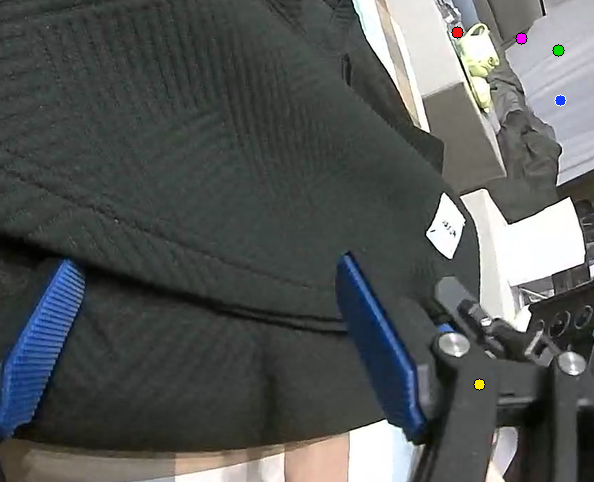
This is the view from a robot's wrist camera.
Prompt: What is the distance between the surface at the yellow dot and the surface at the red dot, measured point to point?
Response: approx 152 centimeters

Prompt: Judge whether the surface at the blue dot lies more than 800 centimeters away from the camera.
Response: no

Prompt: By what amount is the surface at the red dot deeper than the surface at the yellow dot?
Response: It's 124 centimeters deeper.

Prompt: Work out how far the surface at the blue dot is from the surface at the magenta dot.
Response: About 86 centimeters.

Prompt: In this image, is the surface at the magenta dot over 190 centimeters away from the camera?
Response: yes

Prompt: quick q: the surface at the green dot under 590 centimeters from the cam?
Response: yes

